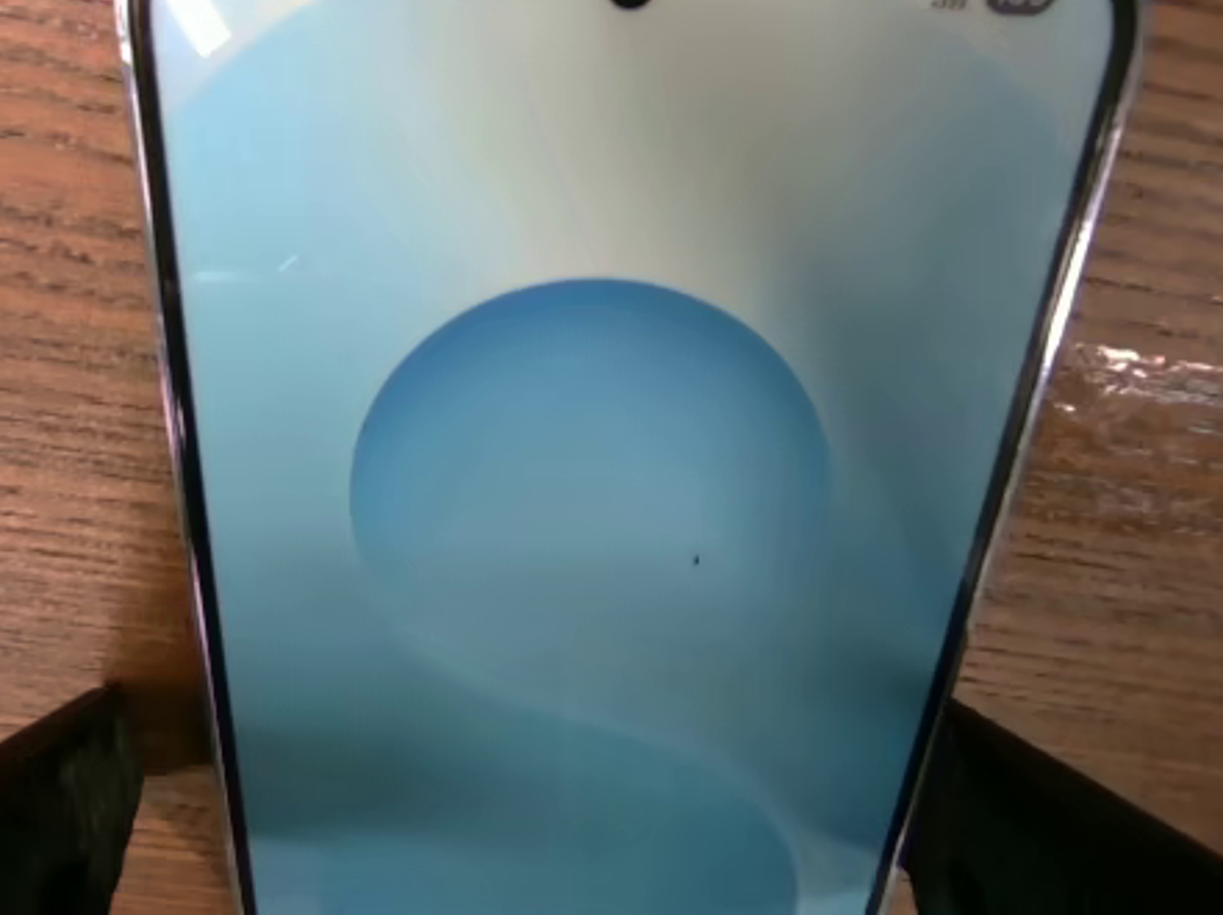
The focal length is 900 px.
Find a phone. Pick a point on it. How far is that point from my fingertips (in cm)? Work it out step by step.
Where the fingertips would meet: pixel (513, 737), depth: about 9.5 cm
Phone: pixel (622, 189), depth: about 6.5 cm
Ahead = object depth - fingertip depth = 6.5 - 9.5 = -3.0 cm
Right of the fingertips: about 0.8 cm
Down from the fingertips: about -5.0 cm
Total distance = sqrt(ahead^2 + right^2 + down^2) = sqrt((-3.0)^2 + 0.8^2 + (-5.0)^2) = 5.9 cm
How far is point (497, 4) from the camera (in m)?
0.060
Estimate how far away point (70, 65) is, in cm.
7.0
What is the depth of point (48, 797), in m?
0.077
